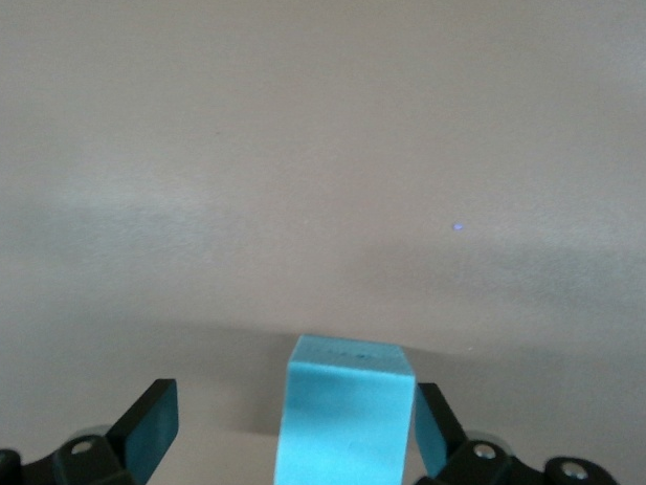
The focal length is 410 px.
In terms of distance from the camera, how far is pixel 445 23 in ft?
0.793

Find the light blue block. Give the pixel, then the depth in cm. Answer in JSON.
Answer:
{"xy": [346, 424], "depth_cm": 19.0}

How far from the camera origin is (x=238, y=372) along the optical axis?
24.8cm

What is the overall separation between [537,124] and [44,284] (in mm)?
318

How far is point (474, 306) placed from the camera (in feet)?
0.790

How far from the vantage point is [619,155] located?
0.237 metres

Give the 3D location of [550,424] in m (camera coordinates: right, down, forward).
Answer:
(0.136, 0.109, 0.239)

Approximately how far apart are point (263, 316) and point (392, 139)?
13.2 cm

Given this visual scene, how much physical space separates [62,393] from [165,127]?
0.592 ft

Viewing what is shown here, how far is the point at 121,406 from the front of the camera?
25.2cm

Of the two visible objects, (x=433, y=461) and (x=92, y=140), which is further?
(x=92, y=140)

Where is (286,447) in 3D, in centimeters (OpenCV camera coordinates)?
(-1.8, 9.8, 19.1)

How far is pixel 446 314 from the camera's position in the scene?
9.51 inches

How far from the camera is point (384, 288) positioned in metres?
0.243

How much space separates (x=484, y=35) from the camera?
9.47 inches

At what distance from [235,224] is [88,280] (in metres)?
0.100

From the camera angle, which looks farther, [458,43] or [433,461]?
[458,43]
